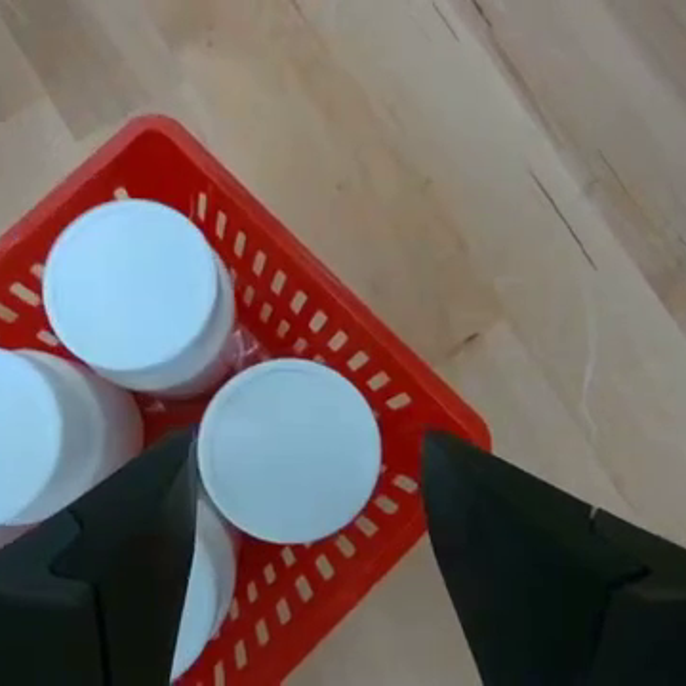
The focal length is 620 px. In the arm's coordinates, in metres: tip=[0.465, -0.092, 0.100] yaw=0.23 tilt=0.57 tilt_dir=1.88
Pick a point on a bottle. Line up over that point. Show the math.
Bottle: at (288, 448)
Spot straight below the gripper: (310, 460)
Gap right in the image ≈ -0.005 m
Gap up in the image ≈ 0.002 m
Image right, in the arm's axes = (cos(yaw), sin(yaw)) = (cos(0.23), sin(0.23)) = (0.974, 0.228)
Image up, in the arm's axes = (-sin(yaw), cos(yaw)) = (-0.228, 0.974)
Move = gap right × image right + gap up × image up = -0.005 × (0.974, 0.228) + 0.002 × (-0.228, 0.974) = (-0.005, 0.001) m
New position = tip + move = (0.465, -0.092) + (-0.005, 0.001) = (0.460, -0.091) m
Distance to move = √((-0.005)² + 0.001²) = 0.005 m
Lined up before the move (within 0.02 m)? 0.005 < 0.02, so yes
